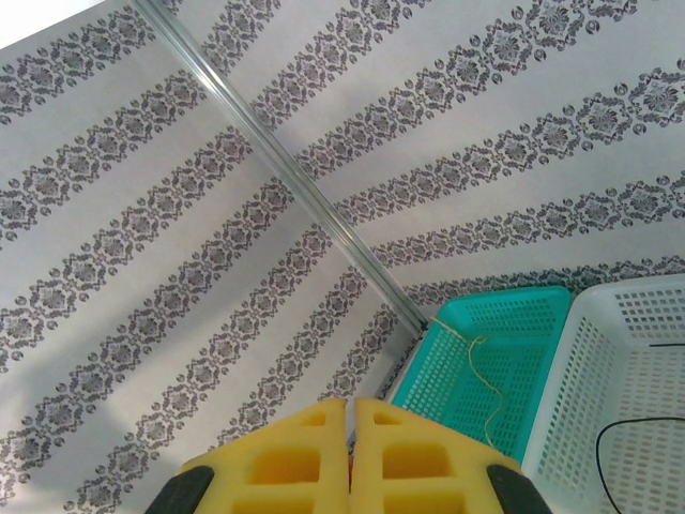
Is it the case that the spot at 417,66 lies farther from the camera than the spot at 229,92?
no
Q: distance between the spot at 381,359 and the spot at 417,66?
The distance is about 26.3 in.
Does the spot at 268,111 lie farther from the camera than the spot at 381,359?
no
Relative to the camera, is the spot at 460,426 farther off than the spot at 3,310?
yes
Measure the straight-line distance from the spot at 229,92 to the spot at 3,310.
The distance is about 21.4 in.
